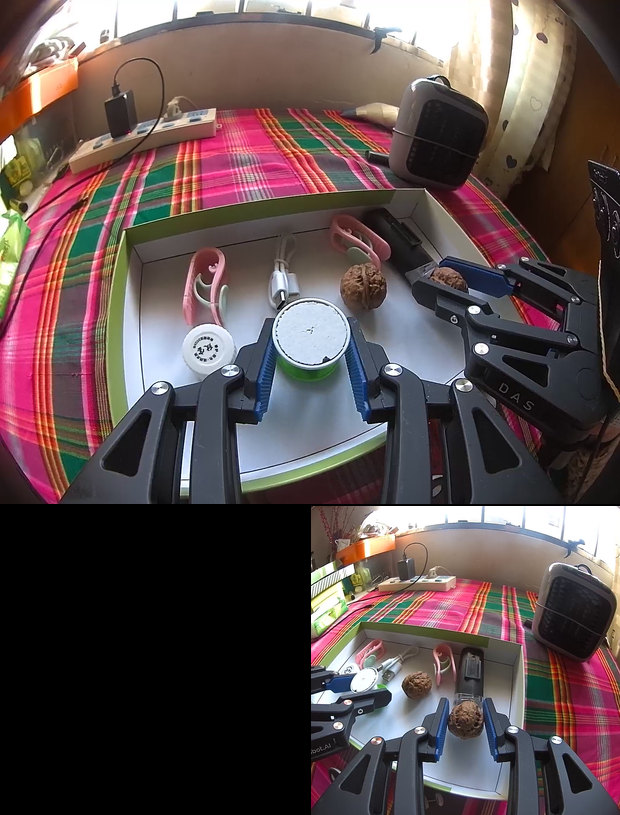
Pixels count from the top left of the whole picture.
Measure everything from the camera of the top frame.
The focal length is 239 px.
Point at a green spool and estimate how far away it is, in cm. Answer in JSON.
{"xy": [309, 341], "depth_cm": 9.8}
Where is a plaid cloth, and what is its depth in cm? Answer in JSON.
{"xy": [240, 163], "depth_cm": 23.5}
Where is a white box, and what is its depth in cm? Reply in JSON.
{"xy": [418, 202], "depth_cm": 19.9}
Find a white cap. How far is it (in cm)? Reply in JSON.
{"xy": [209, 351], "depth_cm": 9.9}
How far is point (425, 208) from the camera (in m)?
0.194
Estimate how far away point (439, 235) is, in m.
0.187
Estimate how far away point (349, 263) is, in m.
0.169
